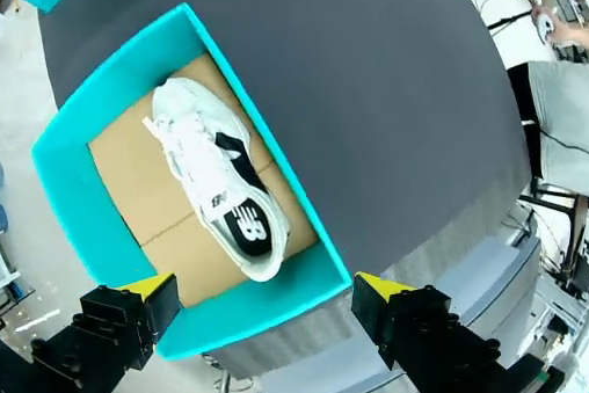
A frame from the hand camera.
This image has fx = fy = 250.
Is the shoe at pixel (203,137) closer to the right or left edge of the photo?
Left

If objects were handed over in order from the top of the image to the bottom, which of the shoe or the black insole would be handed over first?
The shoe

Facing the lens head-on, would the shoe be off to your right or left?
Right

